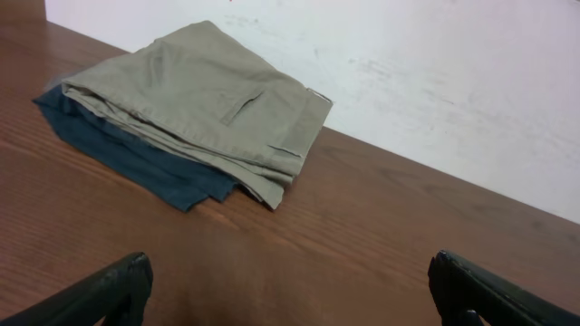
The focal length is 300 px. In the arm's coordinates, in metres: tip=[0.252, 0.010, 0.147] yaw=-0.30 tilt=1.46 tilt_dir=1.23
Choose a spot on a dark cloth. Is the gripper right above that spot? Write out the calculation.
Dark cloth: at (182, 180)
Where the gripper would land: below the picture
Gap right in the picture ≈ -0.073 m
Gap up in the picture ≈ 0.194 m
Picture right, in the arm's axes = (cos(yaw), sin(yaw)) = (cos(-0.30), sin(-0.30)) = (0.955, -0.296)
Picture up, in the arm's axes = (-sin(yaw), cos(yaw)) = (0.296, 0.955)
Move = gap right * picture right + gap up * picture up = -0.073 * (0.955, -0.296) + 0.194 * (0.296, 0.955) = (-0.012, 0.207) m
New position = tip + move = (0.252, 0.010) + (-0.012, 0.207) = (0.240, 0.217) m
Distance to move = sqrt((-0.012)^2 + 0.207^2) = 0.207 m
Lined up (within 0.02 m)? 0.207 >= 0.02, so no
